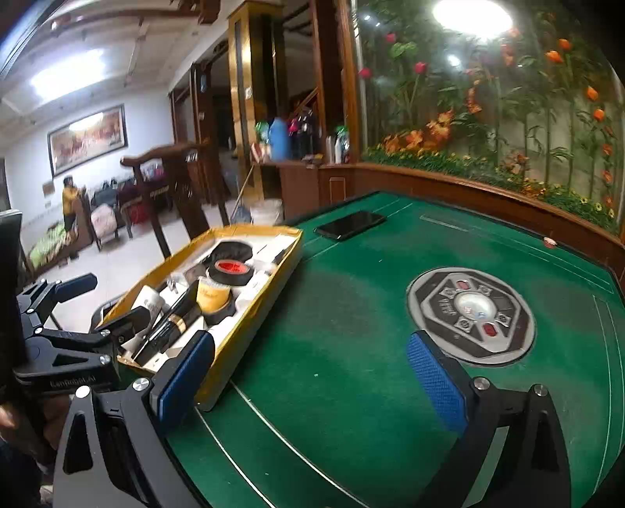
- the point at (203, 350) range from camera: 9.6 cm
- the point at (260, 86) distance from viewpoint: 175.5 cm
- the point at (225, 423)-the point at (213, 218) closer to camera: the point at (225, 423)
